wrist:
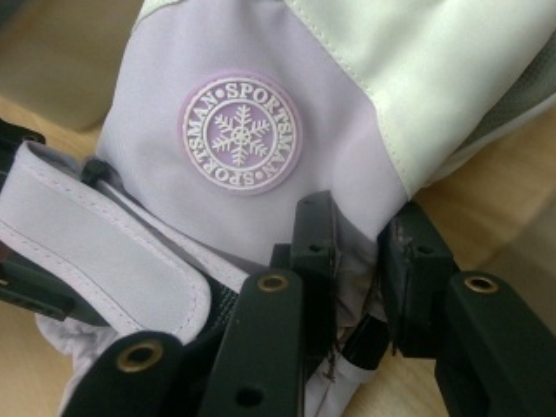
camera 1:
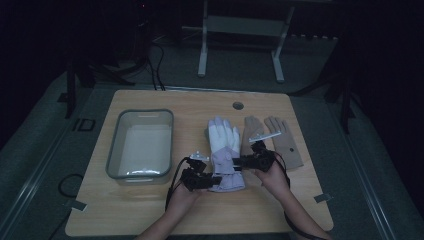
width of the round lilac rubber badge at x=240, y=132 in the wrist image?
about 2.9 cm
